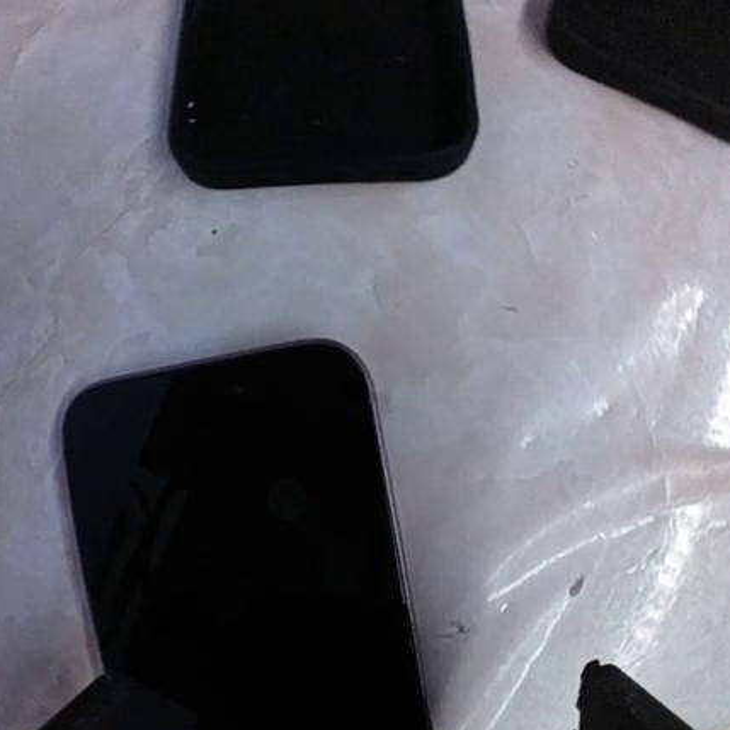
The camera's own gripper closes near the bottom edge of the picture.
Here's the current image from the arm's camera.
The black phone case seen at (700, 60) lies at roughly 14 centimetres from the camera.
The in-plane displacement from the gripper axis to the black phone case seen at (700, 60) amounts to 11 centimetres to the right and 12 centimetres up.
